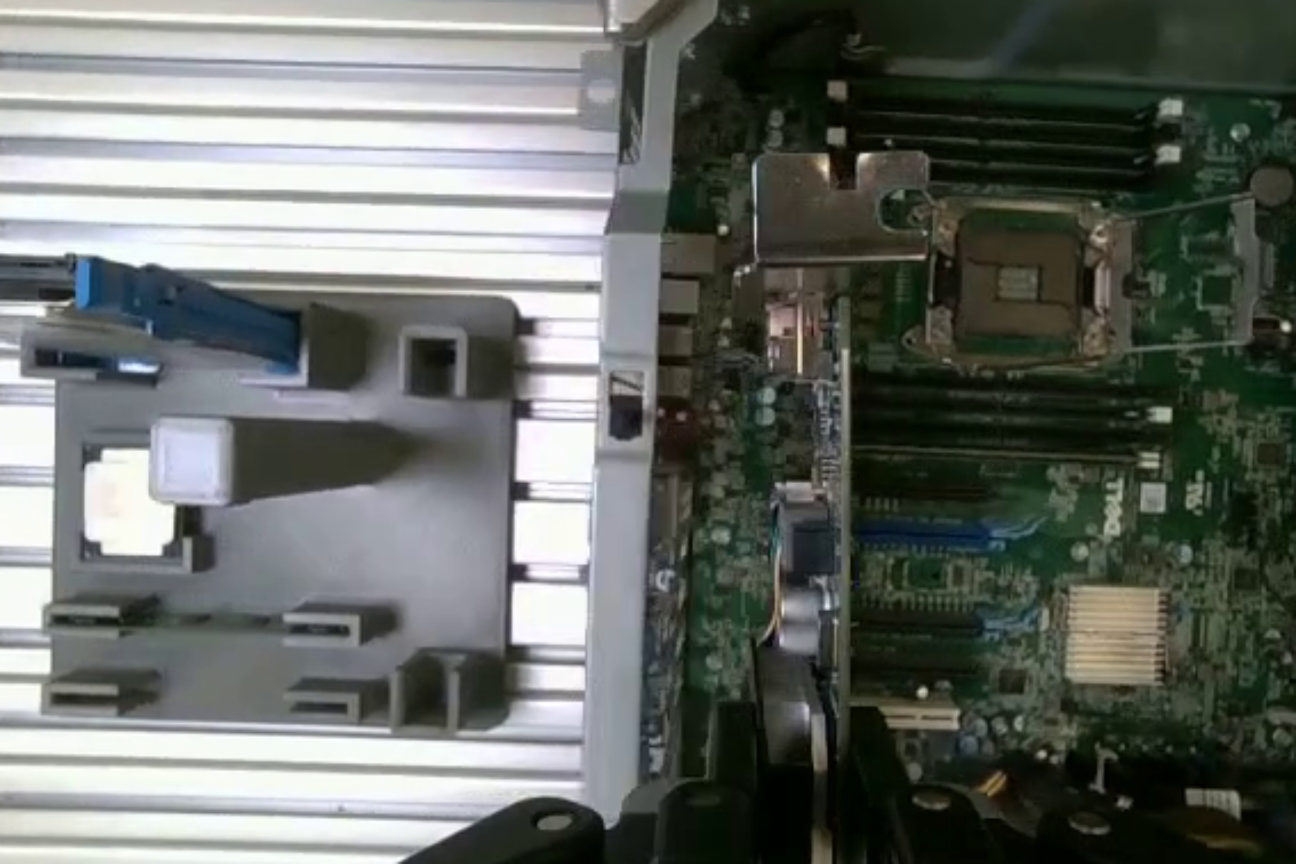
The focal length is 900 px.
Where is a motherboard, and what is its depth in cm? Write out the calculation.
Location: (1084, 387)
Edges: (978, 766), (1011, 86)
Size in the image = sqrt((1011 - 978)^2 + (766 - 86)^2) = 681 px
Physical size ≈ 30.7 cm
Distance = focal length * physical size / size in the image = 900 * 30.7 / 681 = 40.6 cm
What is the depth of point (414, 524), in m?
0.422
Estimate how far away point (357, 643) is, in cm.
40.0
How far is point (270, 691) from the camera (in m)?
0.421
